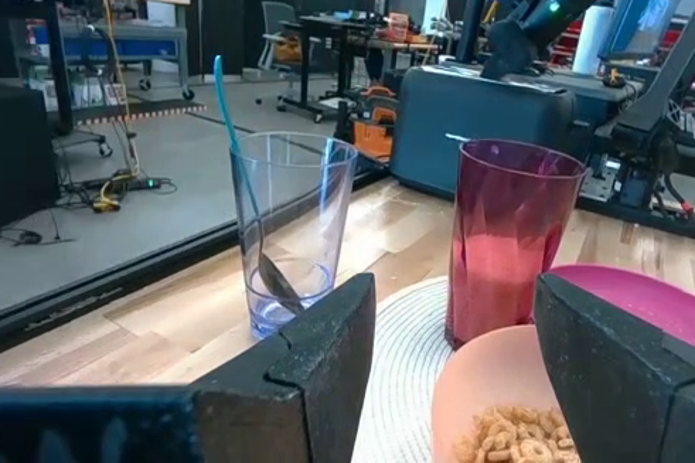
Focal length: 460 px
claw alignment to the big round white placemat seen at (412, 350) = 0.01m left / 0.17m down.
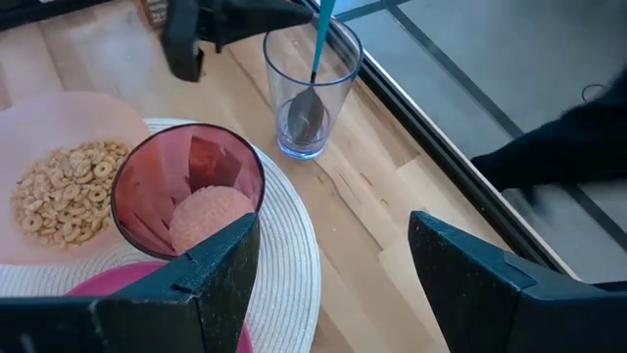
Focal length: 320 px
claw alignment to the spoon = 0.02m left / 0.01m up.
